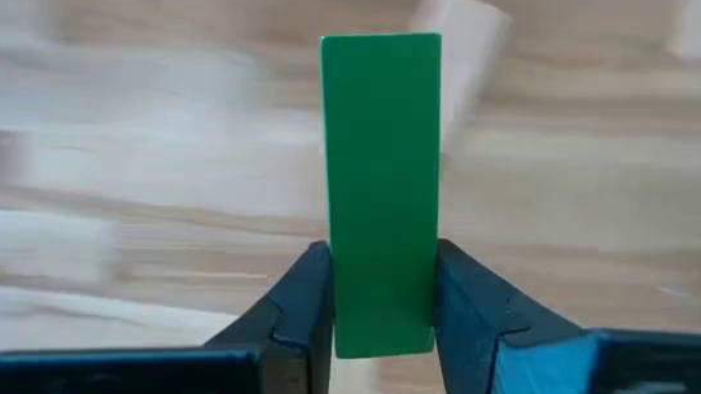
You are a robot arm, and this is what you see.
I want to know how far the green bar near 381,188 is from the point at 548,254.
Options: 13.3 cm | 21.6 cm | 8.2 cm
13.3 cm
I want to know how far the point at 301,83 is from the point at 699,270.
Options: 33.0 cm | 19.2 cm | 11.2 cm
19.2 cm
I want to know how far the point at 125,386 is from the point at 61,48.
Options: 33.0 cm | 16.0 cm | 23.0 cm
23.0 cm
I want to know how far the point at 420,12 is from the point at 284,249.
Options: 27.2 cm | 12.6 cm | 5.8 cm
12.6 cm
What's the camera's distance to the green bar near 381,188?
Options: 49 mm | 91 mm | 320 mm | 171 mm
91 mm
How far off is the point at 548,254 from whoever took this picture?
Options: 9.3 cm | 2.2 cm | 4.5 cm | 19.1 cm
19.1 cm
